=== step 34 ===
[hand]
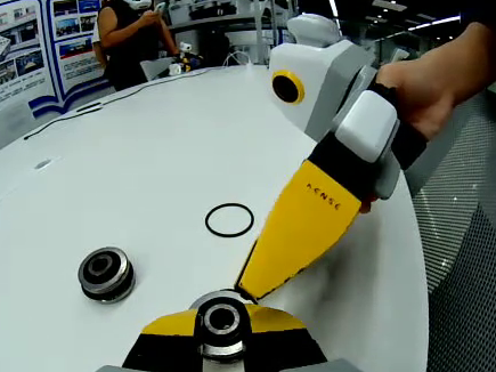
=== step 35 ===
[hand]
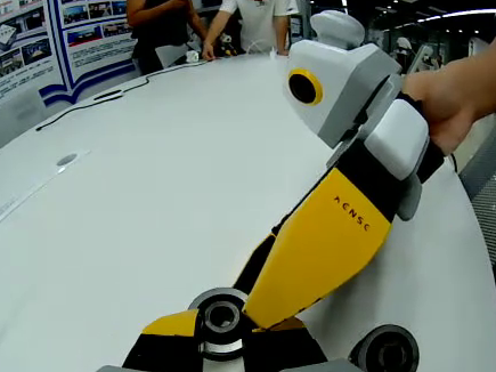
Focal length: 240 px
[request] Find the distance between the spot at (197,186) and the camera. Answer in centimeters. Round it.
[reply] 25
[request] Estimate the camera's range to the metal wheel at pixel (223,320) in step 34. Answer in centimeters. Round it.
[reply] 11
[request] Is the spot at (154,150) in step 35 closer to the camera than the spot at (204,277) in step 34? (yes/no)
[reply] No
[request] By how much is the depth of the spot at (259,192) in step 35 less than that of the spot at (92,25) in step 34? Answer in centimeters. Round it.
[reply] 139
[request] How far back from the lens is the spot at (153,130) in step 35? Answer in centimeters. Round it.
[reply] 39
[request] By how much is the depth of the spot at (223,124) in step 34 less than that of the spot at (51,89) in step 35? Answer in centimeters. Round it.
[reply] 98
